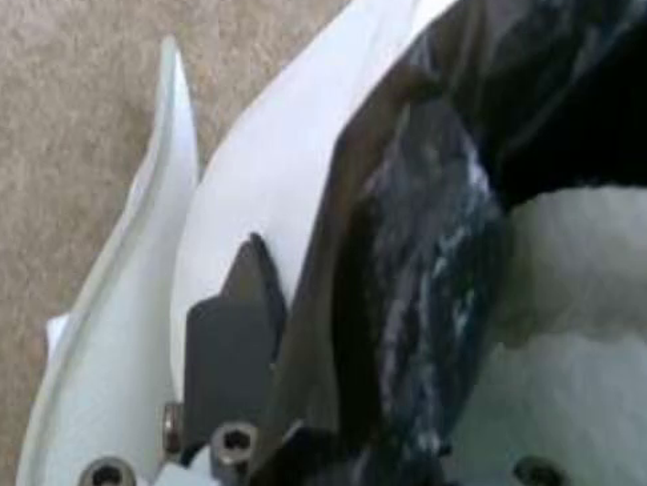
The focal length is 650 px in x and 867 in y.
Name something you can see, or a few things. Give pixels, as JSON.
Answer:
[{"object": "crinkled liner", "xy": [392, 316]}]

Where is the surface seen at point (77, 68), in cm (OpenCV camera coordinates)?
(-16.5, -8.9, 42.3)

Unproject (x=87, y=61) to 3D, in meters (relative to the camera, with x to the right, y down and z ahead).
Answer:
(-0.161, -0.093, 0.429)

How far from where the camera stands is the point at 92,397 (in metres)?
0.251

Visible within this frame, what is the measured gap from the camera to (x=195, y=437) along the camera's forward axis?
4.35 inches

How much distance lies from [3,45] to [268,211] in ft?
1.079

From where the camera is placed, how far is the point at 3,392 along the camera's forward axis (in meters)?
0.314

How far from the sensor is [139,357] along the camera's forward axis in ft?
0.916

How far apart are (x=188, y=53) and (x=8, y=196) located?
0.168 meters

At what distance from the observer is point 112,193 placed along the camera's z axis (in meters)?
0.396

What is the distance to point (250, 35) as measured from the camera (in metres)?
0.521

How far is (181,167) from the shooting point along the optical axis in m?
0.351

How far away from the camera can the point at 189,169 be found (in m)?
0.373

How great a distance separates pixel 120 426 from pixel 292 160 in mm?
154
